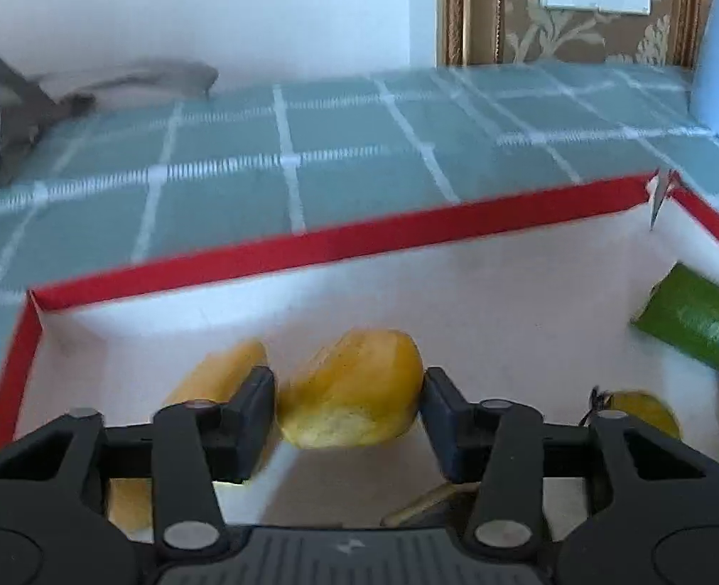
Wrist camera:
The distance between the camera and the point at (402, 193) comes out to 31.2cm.
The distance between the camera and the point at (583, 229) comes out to 25.0cm.
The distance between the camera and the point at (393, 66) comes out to 64.7cm.
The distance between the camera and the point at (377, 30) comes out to 61.3cm.
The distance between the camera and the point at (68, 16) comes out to 51.0cm.
